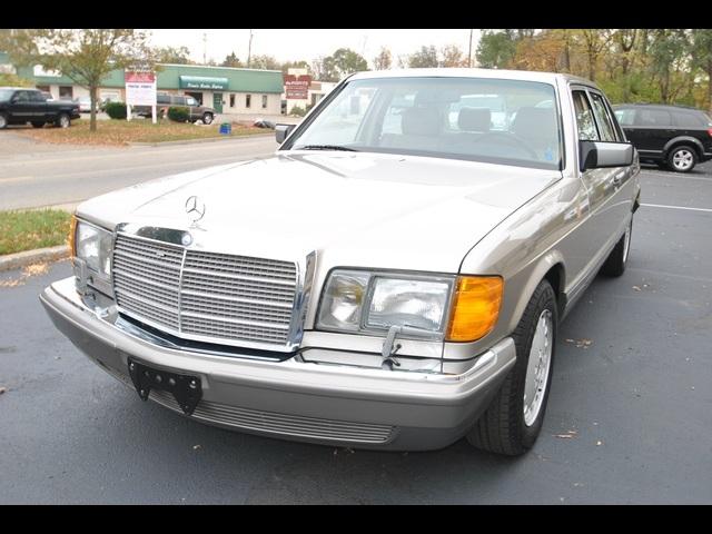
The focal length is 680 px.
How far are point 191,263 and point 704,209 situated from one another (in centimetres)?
1087

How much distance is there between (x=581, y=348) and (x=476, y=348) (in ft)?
7.70

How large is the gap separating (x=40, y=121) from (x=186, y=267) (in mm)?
29713

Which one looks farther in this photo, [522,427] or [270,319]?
[522,427]

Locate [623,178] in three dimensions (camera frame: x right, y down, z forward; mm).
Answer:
(2046, -676, 5176)

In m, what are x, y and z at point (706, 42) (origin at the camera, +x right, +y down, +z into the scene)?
(12.78, -8.16, 24.64)

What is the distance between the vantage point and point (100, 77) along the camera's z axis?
2594cm

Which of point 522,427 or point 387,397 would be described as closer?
point 387,397

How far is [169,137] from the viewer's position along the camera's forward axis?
86.7 ft

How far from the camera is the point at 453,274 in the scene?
234 centimetres

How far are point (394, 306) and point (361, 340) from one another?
0.56ft

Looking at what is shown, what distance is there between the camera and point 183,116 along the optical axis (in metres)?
38.9

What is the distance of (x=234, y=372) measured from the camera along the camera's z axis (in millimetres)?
2398

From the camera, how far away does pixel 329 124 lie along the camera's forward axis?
173 inches

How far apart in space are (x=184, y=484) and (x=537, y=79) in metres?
3.03

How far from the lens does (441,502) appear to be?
107 inches

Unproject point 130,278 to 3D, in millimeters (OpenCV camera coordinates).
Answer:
(-931, 48, 2799)

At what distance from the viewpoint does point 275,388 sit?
235cm

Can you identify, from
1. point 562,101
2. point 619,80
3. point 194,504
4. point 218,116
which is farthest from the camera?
point 218,116

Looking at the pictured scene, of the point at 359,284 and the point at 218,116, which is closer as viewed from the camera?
the point at 359,284

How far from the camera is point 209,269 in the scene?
8.18ft

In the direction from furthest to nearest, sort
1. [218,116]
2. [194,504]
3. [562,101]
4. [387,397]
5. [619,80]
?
[218,116] > [619,80] > [562,101] > [194,504] > [387,397]

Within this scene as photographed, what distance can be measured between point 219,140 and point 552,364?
90.7 ft
